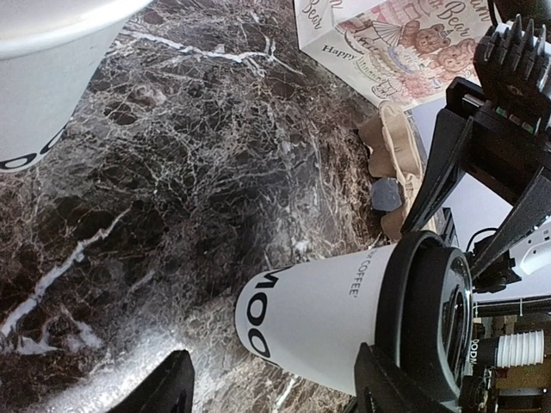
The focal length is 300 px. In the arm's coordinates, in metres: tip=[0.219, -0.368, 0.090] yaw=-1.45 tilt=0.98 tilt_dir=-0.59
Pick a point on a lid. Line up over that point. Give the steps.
Lid: at (58, 23)
Where the gripper would land: (176, 334)
Gap right in the picture ≈ -0.080 m
Gap up in the picture ≈ 0.064 m
Picture right, in the arm's axes = (cos(yaw), sin(yaw)) = (cos(-1.45), sin(-1.45)) = (0.121, -0.993)
Picture up, in the arm's axes = (-sin(yaw), cos(yaw)) = (0.993, 0.121)
Move = gap right × picture right + gap up × picture up = -0.080 × (0.121, -0.993) + 0.064 × (0.993, 0.121) = (0.054, 0.087) m
New position = tip + move = (0.219, -0.368) + (0.054, 0.087) = (0.273, -0.281) m
Length of the move = √(0.054² + 0.087²) = 0.102 m
Lined up before moving (within 0.02 m)? 0.102 ≥ 0.02, so no
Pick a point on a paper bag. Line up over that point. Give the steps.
Paper bag: at (399, 51)
Where the gripper would land: (176, 334)
Gap right in the picture ≈ 0.184 m
Gap up in the picture ≈ 0.263 m
Picture right, in the arm's axes = (cos(yaw), sin(yaw)) = (cos(-1.45), sin(-1.45)) = (0.121, -0.993)
Picture up, in the arm's axes = (-sin(yaw), cos(yaw)) = (0.993, 0.121)
Move = gap right × picture right + gap up × picture up = 0.184 × (0.121, -0.993) + 0.263 × (0.993, 0.121) = (0.283, -0.151) m
New position = tip + move = (0.219, -0.368) + (0.283, -0.151) = (0.502, -0.519) m
Length of the move = √(0.283² + (-0.151)²) = 0.321 m
Lined up before moving (within 0.02 m)? 0.321 ≥ 0.02, so no
